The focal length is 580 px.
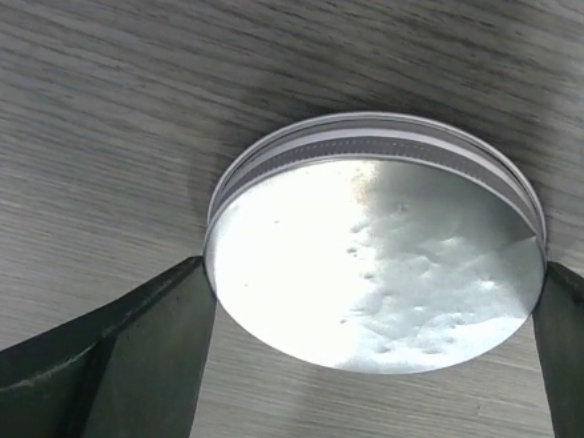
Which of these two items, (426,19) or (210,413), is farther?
(210,413)

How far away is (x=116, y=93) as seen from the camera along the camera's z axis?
13.0cm

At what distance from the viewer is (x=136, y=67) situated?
0.406 ft

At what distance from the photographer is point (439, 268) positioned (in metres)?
0.13

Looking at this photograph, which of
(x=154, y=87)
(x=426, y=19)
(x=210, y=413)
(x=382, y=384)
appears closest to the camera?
(x=426, y=19)

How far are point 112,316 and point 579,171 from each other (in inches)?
4.01

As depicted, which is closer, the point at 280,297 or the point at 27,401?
the point at 27,401

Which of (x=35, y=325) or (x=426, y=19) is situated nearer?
(x=426, y=19)

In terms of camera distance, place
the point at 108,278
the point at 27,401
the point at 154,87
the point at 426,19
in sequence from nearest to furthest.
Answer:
the point at 27,401 < the point at 426,19 < the point at 154,87 < the point at 108,278

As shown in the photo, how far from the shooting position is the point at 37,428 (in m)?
0.08

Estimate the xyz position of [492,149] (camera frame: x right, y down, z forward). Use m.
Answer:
(0.043, -0.015, 0.119)

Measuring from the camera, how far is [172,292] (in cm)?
12.4

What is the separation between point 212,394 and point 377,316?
0.335ft

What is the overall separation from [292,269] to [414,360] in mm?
46

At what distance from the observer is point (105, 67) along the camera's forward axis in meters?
0.12

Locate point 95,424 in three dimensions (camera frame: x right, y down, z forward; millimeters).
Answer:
(-29, 31, 92)

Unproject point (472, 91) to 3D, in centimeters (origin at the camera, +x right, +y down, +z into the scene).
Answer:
(3.7, -2.6, 11.3)

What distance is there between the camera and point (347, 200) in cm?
12.1

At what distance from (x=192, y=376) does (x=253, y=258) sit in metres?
0.03

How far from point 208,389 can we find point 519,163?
5.79 inches

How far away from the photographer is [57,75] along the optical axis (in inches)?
5.05

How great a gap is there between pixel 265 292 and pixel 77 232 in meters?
0.06

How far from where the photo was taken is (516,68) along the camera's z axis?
108 mm
